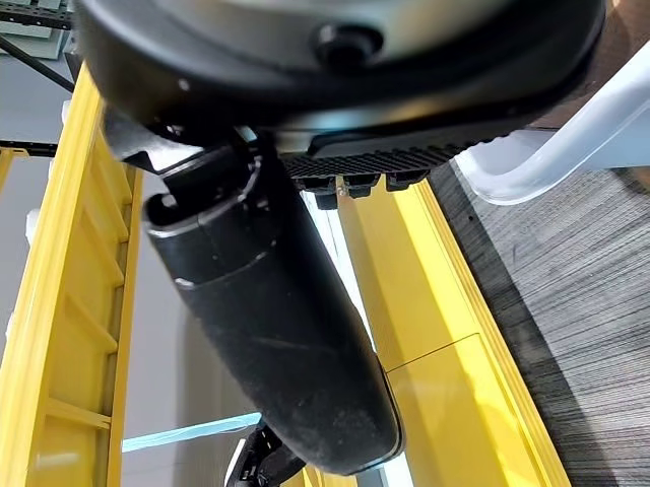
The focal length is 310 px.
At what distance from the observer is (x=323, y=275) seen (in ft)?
0.24

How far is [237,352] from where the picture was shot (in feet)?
0.22

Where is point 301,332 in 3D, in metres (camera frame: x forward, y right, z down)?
(0.070, -0.005, 0.018)

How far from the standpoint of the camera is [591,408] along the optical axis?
611mm

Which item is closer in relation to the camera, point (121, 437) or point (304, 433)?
point (304, 433)

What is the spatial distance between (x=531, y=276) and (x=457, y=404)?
34.3 centimetres

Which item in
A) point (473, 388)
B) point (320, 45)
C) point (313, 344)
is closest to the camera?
point (320, 45)

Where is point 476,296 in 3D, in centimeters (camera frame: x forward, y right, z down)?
(67.7, 34.0, 9.4)

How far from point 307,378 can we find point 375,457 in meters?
0.04

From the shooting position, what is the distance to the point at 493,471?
2.039ft

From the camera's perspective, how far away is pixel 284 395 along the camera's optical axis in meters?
0.07

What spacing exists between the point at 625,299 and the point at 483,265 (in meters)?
0.30

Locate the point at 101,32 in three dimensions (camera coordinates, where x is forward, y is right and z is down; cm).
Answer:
(4.3, -3.2, -3.2)

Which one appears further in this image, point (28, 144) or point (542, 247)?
point (28, 144)

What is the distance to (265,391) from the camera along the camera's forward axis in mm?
73

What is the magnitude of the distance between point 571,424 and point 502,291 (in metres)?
0.31

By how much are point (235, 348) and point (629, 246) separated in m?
0.75

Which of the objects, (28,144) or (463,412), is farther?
(28,144)

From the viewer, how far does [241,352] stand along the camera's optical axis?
6.8 centimetres

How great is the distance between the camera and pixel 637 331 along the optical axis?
1.776 ft

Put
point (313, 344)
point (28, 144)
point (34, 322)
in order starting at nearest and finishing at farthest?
point (313, 344)
point (34, 322)
point (28, 144)

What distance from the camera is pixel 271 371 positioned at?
7.1cm

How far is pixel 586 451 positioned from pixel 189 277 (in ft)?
2.93
